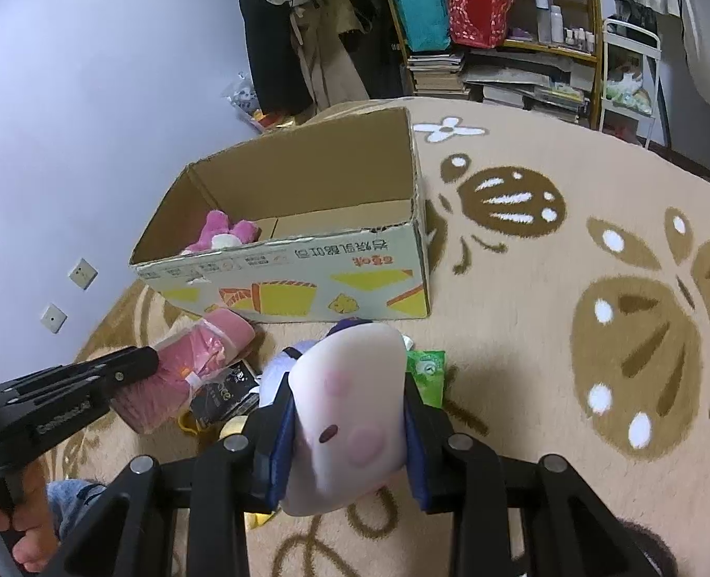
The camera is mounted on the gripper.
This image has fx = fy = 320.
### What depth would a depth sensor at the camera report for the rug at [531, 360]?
Approximately 209 millimetres.

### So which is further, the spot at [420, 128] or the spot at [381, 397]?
The spot at [420, 128].

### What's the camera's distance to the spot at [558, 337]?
Approximately 211 millimetres.

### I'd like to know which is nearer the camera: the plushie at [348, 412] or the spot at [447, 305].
The plushie at [348, 412].

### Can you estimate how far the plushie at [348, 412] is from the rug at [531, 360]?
Approximately 178 millimetres.

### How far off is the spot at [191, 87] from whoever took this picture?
Approximately 905 millimetres.

